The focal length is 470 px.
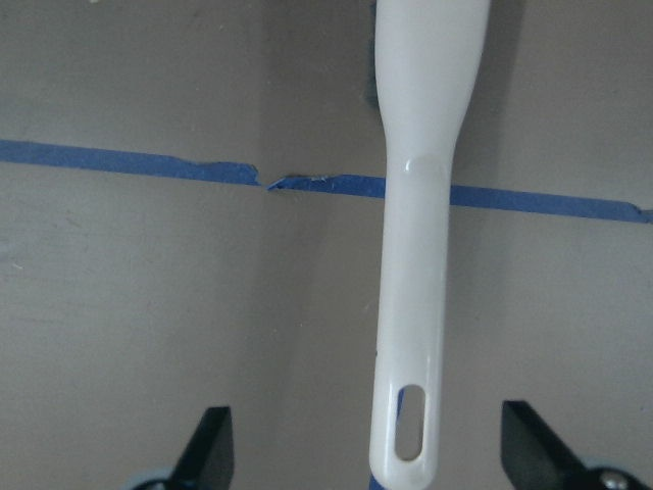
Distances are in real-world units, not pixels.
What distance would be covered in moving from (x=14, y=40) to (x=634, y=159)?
288 mm

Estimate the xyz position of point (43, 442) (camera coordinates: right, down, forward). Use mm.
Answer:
(-159, 110, 264)

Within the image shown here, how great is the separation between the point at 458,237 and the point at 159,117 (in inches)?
6.02

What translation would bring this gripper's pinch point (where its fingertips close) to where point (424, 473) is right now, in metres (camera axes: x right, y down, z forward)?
(0.023, 0.024, 0.010)

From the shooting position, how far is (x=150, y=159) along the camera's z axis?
22.0 cm

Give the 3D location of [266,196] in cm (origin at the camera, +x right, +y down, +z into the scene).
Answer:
(-2.9, -2.4, 22.8)

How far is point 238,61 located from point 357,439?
21.1cm

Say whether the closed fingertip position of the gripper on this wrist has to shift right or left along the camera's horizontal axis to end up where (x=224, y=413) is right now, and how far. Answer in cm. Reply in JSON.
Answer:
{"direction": "left", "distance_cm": 4.3}

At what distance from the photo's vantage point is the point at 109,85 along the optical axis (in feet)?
0.69

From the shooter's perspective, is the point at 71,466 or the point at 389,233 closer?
the point at 389,233

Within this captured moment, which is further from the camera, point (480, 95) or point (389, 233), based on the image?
point (480, 95)

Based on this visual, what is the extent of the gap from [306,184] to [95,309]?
0.412 ft

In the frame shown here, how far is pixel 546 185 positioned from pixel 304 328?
0.14 m

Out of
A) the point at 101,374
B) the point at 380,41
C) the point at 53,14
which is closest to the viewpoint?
the point at 380,41

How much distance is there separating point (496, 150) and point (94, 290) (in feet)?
0.69

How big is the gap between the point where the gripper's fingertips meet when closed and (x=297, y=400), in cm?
11.1

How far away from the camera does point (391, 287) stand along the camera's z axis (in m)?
0.17

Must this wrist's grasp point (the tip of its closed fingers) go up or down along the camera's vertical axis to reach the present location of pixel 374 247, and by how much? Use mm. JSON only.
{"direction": "up", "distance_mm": 57}

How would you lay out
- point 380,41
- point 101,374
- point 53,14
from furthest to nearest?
point 101,374
point 53,14
point 380,41

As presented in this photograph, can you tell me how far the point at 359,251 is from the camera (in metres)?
0.24

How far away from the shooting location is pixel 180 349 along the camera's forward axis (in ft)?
0.82

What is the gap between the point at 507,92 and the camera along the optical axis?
0.22 metres

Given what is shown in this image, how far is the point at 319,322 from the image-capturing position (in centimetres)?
25.0

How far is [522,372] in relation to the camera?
26.4cm

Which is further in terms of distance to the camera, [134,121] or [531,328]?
[531,328]

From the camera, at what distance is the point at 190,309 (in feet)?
0.80

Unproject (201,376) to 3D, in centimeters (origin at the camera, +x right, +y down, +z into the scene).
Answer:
(-6.8, 7.0, 25.6)
